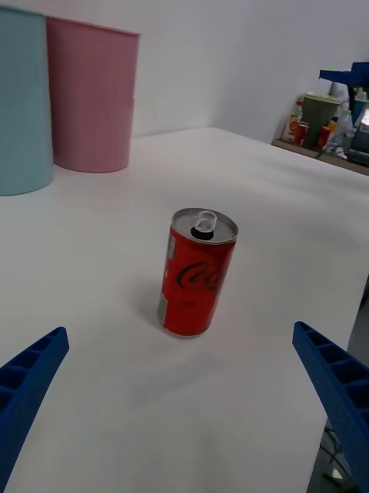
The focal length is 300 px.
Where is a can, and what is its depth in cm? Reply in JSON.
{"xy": [195, 273], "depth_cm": 22.6}
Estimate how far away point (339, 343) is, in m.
0.289
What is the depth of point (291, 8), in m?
1.097
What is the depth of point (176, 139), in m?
0.833
